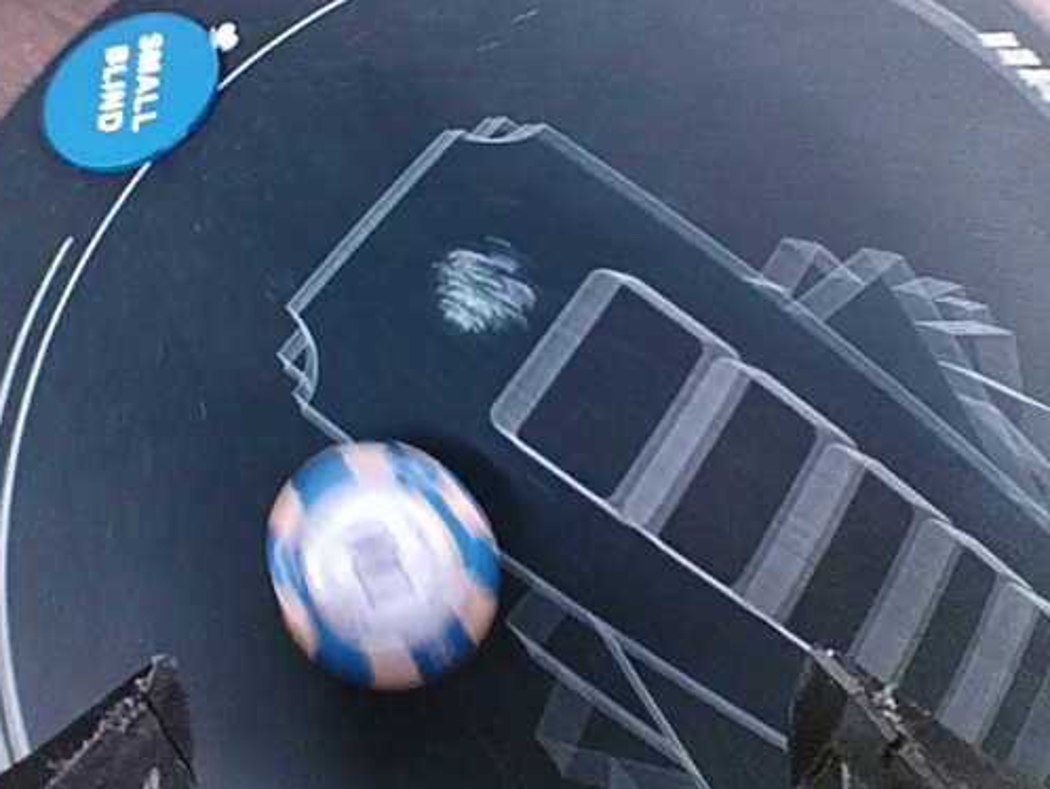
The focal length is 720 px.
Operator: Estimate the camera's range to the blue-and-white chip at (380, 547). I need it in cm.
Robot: 12.4
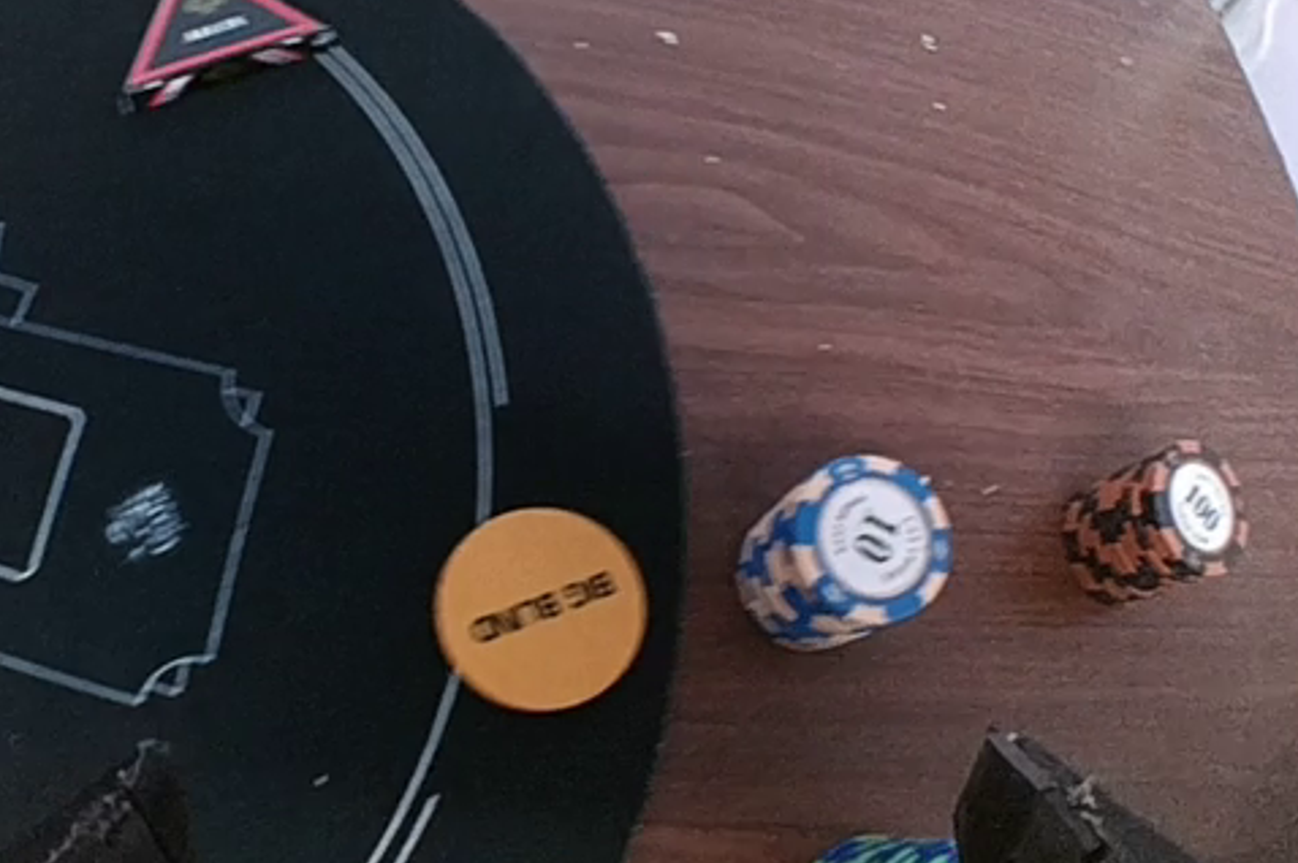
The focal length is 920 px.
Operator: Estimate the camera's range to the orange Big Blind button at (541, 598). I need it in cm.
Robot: 20.9
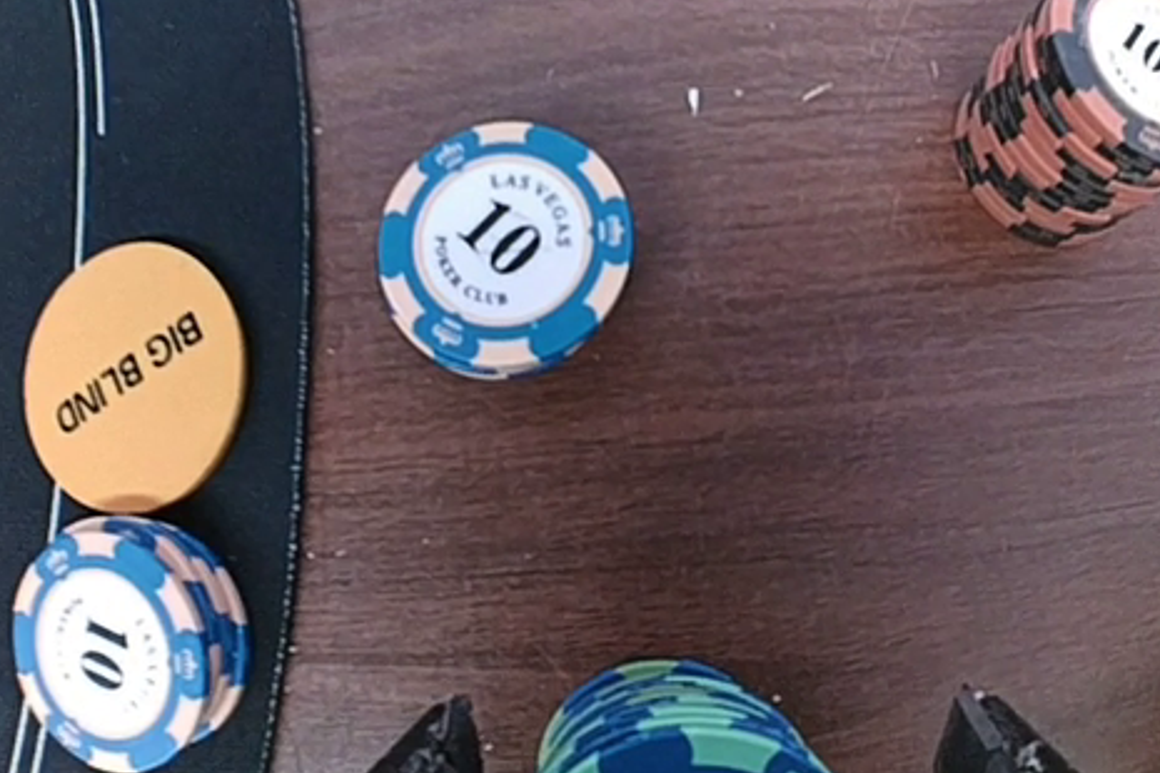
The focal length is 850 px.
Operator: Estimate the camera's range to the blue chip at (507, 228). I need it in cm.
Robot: 12.7
